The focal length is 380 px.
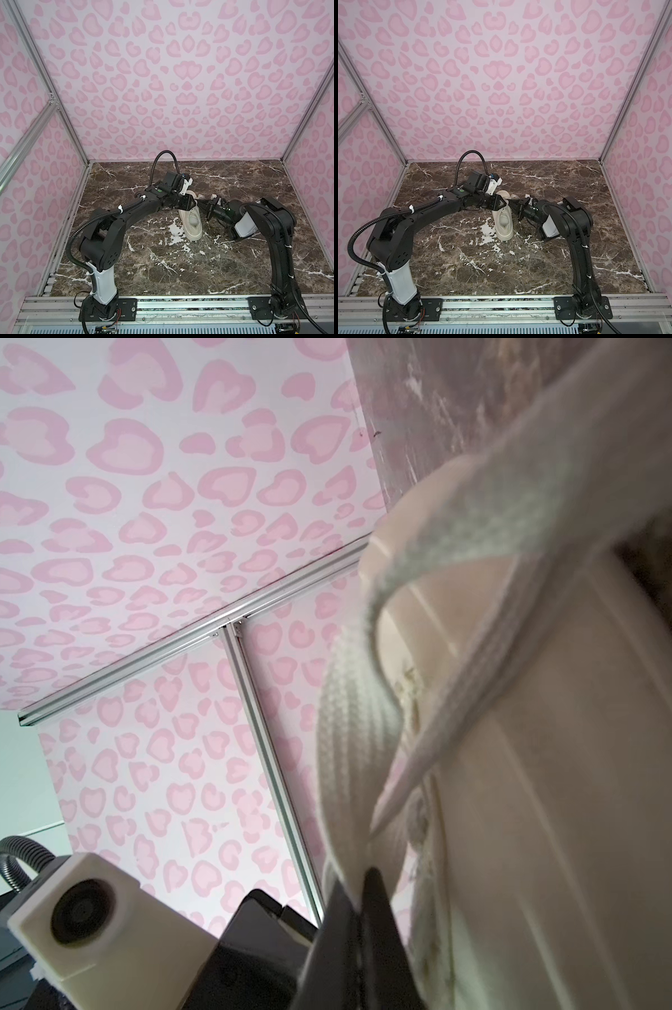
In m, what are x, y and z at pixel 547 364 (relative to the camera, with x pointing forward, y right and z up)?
(0.069, 0.040, 0.055)

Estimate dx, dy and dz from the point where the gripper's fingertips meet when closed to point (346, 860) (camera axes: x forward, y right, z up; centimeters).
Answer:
(-1.4, -0.2, 1.4)

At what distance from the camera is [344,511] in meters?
0.640

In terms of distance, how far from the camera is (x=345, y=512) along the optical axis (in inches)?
25.19

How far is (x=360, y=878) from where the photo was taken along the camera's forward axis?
0.085 meters

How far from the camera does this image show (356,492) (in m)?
0.602

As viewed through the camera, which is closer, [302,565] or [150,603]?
[150,603]

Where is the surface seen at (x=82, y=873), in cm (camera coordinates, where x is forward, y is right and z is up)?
(15.8, -10.2, -7.6)

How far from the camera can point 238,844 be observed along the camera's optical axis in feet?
2.663

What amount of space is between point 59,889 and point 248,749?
673 millimetres

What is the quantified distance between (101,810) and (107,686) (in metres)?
0.273

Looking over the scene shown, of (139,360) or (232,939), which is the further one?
(139,360)

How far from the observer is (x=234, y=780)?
2.695 feet

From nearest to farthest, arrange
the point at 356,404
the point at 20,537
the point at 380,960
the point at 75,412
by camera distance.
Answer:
the point at 380,960 → the point at 75,412 → the point at 356,404 → the point at 20,537

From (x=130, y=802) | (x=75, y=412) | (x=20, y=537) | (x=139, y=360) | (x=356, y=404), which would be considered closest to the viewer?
(x=139, y=360)

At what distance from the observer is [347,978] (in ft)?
0.202

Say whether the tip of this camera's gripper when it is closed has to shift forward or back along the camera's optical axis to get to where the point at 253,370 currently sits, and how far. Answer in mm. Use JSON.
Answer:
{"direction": "forward", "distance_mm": 273}

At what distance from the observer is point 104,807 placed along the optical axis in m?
0.904

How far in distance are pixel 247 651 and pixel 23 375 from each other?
0.547m

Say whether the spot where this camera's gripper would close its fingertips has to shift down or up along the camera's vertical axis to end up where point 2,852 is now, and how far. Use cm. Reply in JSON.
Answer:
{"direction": "down", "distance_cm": 2.5}

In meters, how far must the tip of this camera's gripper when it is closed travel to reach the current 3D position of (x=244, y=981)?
0.111

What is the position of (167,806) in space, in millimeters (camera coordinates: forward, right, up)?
(861, -372, -277)

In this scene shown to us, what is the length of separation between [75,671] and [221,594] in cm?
38.4

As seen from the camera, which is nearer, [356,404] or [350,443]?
[356,404]

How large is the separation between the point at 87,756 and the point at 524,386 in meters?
1.075

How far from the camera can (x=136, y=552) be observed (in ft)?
1.858

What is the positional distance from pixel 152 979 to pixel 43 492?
1.527 feet
